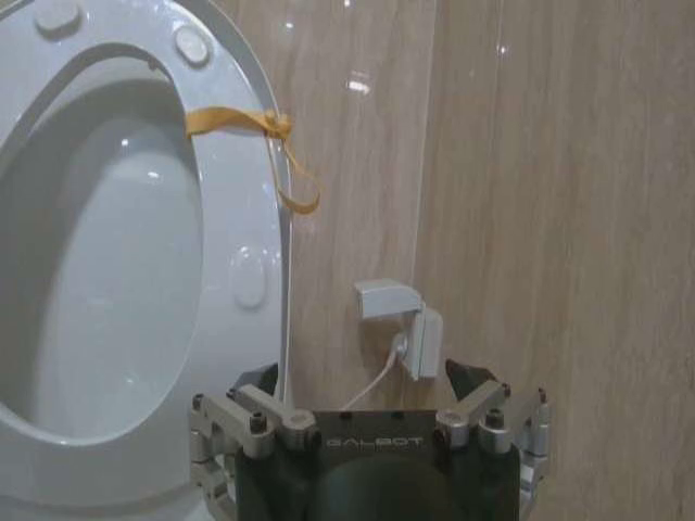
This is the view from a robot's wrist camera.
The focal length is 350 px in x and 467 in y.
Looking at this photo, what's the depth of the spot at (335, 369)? 0.696 metres
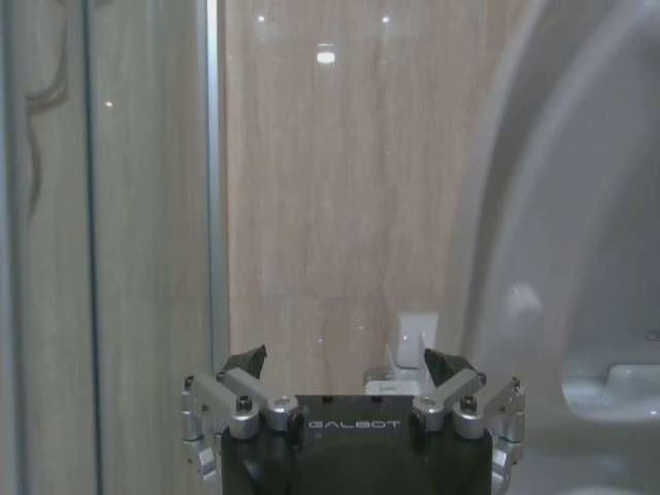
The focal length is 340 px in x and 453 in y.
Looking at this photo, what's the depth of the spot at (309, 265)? 0.742 metres
